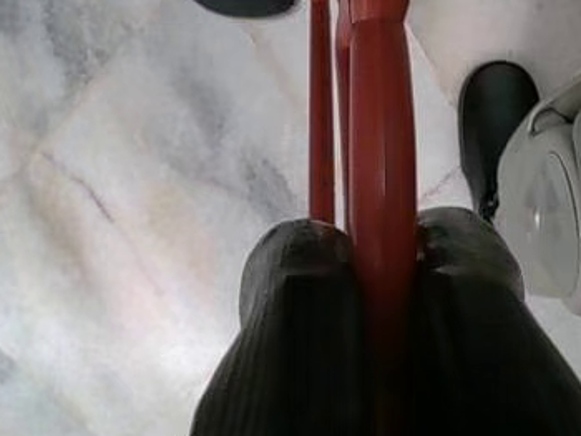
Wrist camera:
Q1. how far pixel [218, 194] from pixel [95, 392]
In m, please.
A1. 0.259

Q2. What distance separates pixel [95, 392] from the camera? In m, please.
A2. 0.719

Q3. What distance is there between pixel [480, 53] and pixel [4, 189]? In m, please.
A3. 0.473

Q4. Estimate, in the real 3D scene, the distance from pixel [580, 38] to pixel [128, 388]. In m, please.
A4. 0.550

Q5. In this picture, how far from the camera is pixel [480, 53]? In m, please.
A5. 0.568

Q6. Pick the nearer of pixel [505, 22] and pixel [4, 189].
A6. pixel [505, 22]

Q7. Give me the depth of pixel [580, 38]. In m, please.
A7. 0.552

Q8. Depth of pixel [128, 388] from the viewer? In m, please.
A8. 0.710

